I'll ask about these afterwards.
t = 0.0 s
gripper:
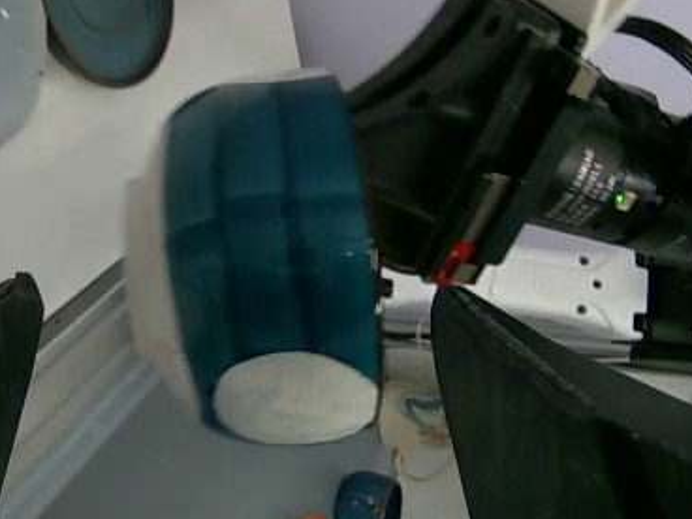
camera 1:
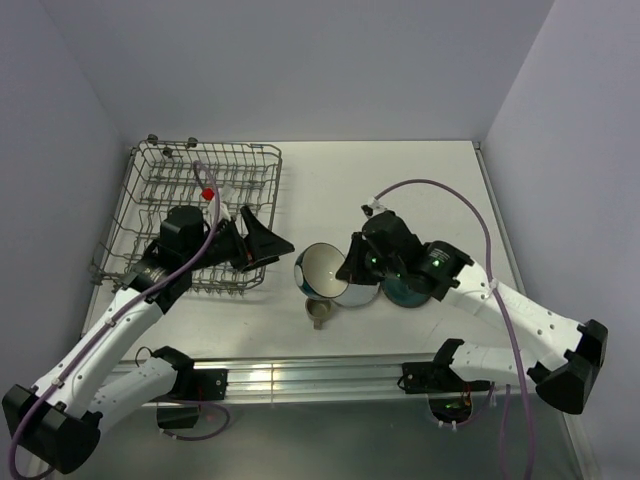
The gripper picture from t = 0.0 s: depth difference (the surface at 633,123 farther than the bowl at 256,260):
0.093m
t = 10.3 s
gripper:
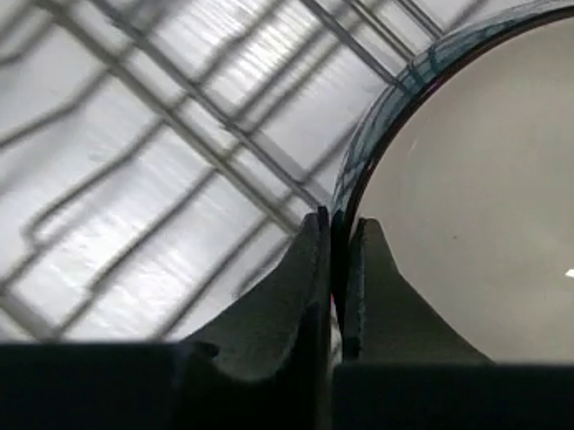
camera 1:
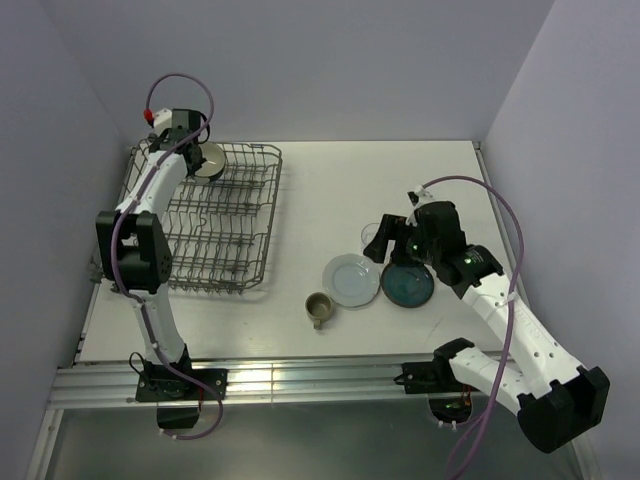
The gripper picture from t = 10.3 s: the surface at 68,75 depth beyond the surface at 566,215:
0.099m
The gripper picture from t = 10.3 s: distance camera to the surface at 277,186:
0.268m
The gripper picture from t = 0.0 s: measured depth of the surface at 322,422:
0.193m
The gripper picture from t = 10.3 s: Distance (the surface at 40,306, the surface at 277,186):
0.107m
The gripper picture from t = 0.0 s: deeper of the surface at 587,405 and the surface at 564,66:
the surface at 564,66
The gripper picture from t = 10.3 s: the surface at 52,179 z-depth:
0.272m
